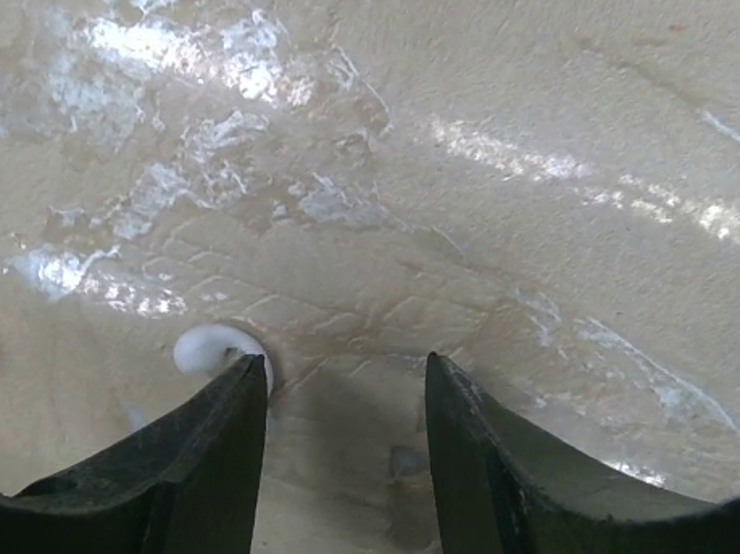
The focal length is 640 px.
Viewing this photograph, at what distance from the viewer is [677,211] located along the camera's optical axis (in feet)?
0.500

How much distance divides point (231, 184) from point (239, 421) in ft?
0.249

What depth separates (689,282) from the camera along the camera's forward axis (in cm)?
15.3

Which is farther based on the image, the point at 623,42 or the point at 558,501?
the point at 623,42

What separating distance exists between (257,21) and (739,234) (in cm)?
12.8

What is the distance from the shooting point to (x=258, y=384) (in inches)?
5.18

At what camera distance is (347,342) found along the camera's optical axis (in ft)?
0.539

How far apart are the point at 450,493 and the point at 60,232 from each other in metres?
0.127

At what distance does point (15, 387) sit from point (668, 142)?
0.608 ft

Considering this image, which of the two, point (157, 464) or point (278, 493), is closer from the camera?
point (157, 464)

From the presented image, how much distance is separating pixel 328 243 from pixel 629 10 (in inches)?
3.56

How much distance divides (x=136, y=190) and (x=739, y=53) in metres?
0.152

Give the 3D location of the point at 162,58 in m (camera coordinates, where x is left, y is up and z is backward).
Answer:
(0.055, 0.057, -0.165)

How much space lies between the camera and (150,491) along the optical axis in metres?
0.069

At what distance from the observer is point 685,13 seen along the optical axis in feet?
0.489

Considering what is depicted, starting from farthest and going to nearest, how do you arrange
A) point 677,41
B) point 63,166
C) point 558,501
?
1. point 63,166
2. point 677,41
3. point 558,501

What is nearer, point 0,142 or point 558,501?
point 558,501

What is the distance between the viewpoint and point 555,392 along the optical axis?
159 mm

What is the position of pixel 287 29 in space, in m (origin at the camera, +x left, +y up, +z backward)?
(0.021, 0.062, -0.161)

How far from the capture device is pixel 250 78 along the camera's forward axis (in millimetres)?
163

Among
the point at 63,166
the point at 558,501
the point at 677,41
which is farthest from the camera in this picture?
the point at 63,166

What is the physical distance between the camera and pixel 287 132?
16.2 centimetres

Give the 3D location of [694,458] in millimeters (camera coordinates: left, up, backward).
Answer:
(-79, -45, -156)
